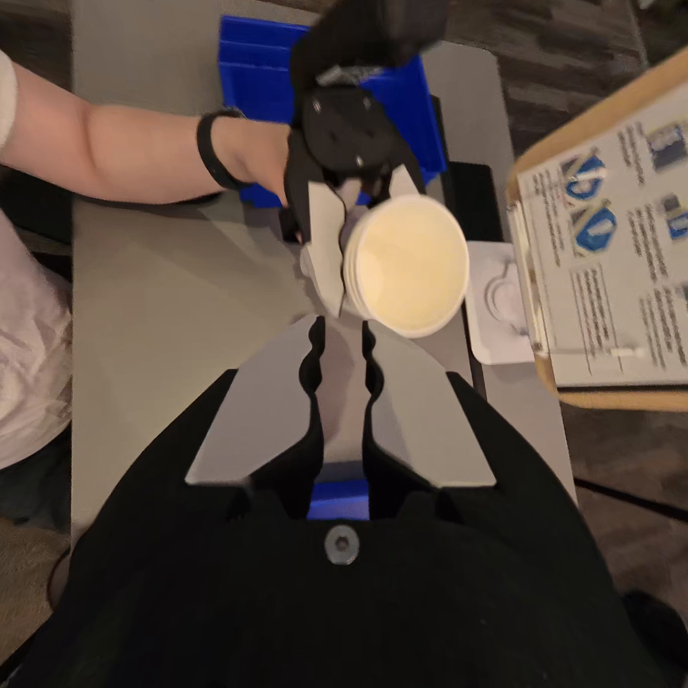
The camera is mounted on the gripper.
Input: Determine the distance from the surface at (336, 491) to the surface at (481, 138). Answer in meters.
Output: Just about 0.697m.
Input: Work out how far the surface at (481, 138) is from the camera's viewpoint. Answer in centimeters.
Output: It's 57.9cm away.
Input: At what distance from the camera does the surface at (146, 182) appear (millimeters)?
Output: Its depth is about 326mm.
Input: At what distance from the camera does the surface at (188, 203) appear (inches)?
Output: I'd estimate 16.7in.
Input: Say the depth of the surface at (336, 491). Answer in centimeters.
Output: 35.9cm from the camera.
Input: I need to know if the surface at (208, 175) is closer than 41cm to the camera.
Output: yep
